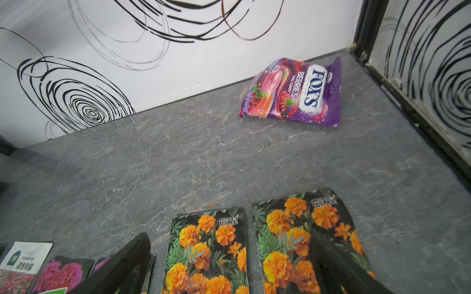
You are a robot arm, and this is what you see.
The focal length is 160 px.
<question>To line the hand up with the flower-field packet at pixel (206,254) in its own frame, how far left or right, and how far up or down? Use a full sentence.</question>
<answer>To line the gripper up with the flower-field packet at pixel (206,254) in its own frame, it should move 1.2 in left and 4.8 in down.</answer>
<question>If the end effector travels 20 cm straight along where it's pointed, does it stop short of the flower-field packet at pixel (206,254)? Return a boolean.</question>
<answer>false</answer>
